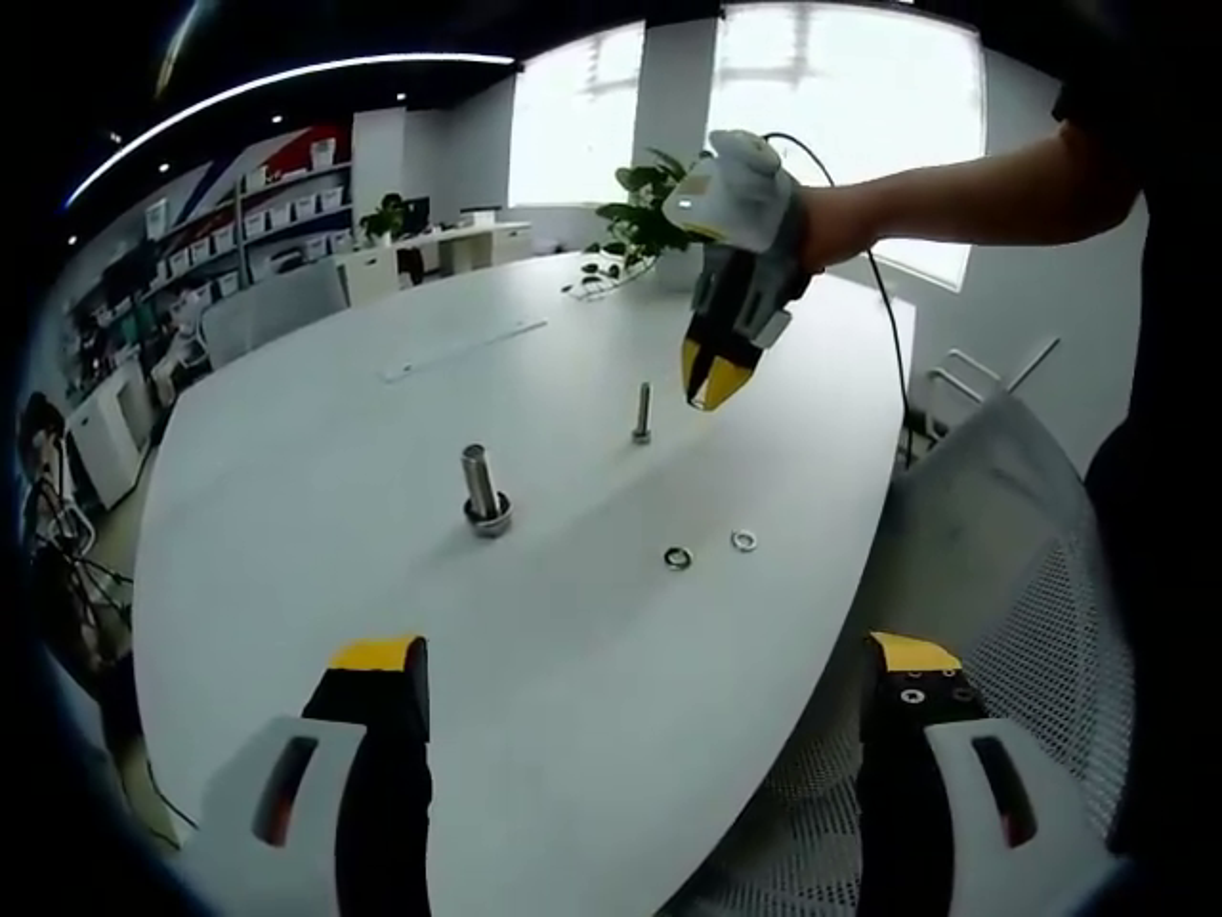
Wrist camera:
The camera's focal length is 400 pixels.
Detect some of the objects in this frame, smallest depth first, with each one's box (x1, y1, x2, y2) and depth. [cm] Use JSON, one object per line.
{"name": "white desk", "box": [134, 256, 901, 917], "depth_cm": 24.4}
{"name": "green potted plant", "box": [561, 147, 706, 296], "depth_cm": 77.6}
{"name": "green potted plant", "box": [359, 193, 405, 246], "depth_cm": 201.2}
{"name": "white storage bin", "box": [328, 229, 353, 254], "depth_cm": 265.8}

